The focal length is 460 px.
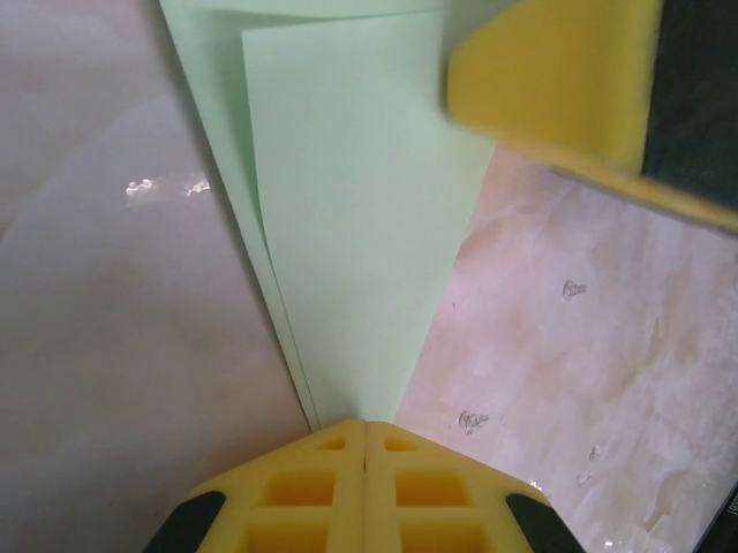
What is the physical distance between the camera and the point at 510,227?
0.115 m

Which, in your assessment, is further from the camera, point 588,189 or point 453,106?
point 588,189

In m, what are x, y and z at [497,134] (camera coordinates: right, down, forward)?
(0.025, -0.026, 0.082)

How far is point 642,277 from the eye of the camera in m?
0.168

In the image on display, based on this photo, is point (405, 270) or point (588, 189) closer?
point (405, 270)

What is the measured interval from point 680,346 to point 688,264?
39 millimetres

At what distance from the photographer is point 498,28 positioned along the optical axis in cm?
7.6

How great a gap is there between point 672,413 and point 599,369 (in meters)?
0.091

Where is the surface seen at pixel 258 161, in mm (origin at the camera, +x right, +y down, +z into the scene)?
(-17, -19, 73)

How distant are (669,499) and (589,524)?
3.67 inches

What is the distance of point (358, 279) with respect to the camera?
89mm

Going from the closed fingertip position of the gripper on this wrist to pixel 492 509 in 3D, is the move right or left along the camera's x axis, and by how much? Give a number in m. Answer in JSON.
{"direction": "right", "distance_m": 0.017}

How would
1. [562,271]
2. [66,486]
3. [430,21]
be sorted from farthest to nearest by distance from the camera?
[562,271] → [430,21] → [66,486]

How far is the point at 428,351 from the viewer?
0.104m

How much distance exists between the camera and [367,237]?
0.088 m

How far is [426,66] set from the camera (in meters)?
0.090

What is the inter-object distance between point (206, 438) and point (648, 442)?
0.204 m

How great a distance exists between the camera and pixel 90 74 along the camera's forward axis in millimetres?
58

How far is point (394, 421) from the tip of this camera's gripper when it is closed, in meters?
0.010

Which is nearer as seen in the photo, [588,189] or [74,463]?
[74,463]

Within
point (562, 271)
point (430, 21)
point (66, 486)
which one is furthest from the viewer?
point (562, 271)

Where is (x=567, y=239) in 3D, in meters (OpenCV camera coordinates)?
(0.060, -0.012, 0.132)

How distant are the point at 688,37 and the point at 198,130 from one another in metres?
0.066

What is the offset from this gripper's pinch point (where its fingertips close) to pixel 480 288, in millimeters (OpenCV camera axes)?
(28, -32, 18)

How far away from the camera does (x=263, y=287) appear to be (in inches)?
3.02

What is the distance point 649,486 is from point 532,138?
212 millimetres

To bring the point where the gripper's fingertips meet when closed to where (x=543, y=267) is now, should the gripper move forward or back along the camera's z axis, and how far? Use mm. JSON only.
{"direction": "forward", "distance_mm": 33}
